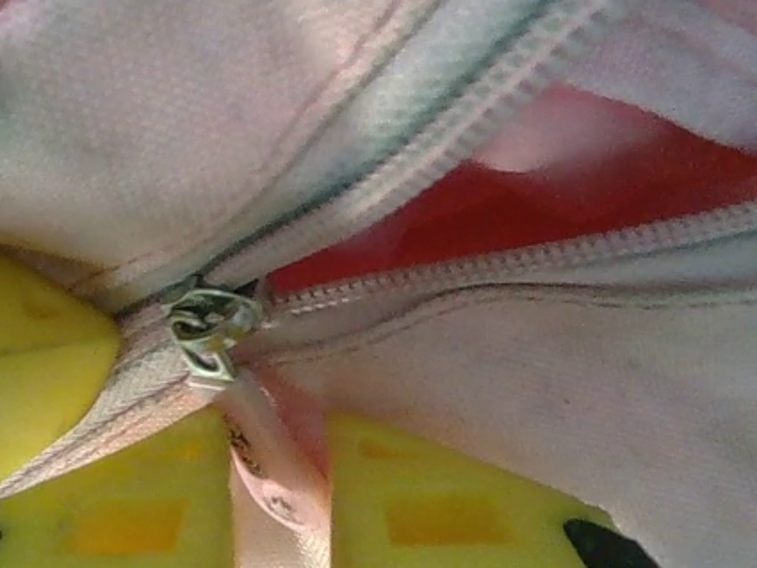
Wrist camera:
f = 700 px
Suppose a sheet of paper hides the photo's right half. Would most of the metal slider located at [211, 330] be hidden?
No
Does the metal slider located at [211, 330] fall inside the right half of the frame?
No
